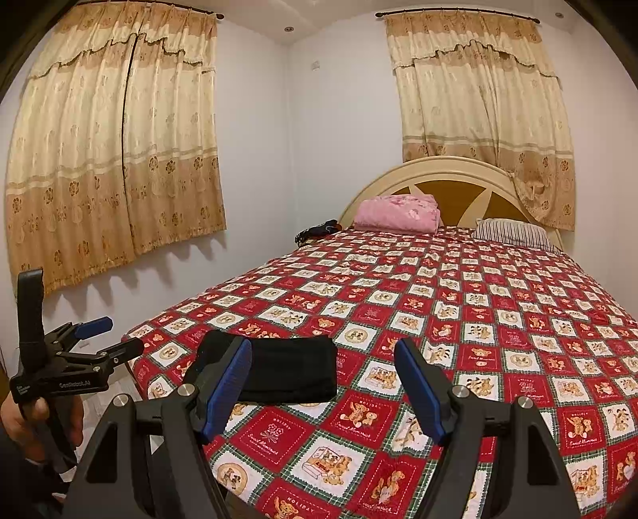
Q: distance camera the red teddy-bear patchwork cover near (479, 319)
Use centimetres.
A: 50.2
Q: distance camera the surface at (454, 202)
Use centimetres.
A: 157.6
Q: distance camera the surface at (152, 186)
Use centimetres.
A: 108.4
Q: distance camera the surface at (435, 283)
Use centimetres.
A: 74.1
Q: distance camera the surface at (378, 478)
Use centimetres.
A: 21.2
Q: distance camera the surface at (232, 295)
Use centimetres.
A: 77.5
